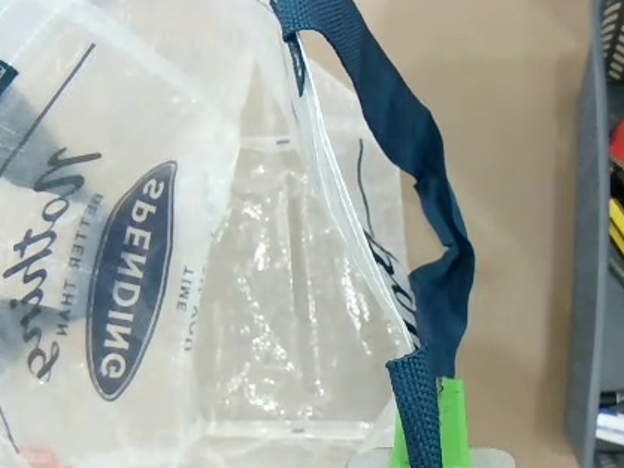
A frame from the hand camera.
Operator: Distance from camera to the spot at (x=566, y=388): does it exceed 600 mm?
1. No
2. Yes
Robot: 1
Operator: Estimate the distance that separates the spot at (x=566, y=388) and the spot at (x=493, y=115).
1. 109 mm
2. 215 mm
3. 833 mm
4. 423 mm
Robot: 2
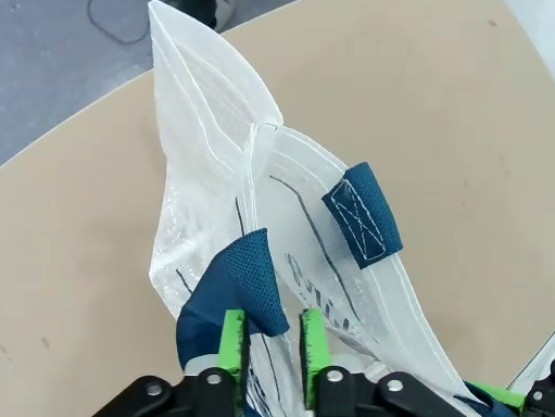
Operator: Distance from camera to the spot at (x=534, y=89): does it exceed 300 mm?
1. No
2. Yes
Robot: 2
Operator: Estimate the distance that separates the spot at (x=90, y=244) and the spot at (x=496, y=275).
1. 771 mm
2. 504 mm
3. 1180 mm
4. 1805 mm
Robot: 2
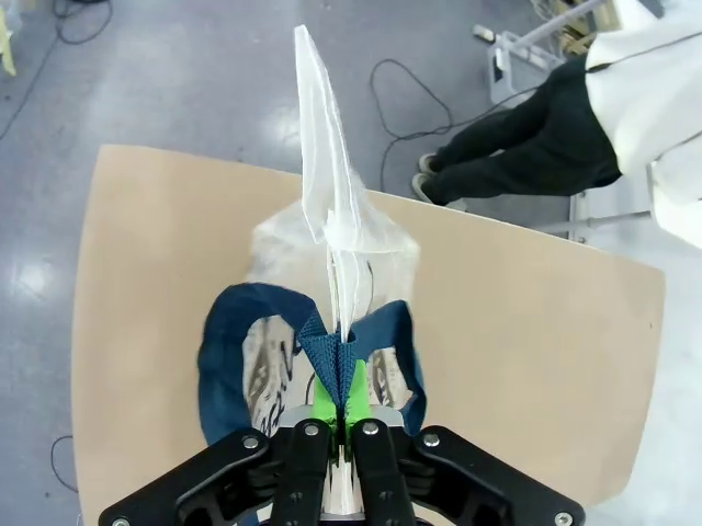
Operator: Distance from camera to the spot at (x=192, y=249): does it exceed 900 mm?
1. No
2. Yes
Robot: 1
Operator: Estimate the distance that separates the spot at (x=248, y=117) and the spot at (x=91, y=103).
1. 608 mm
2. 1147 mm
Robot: 1
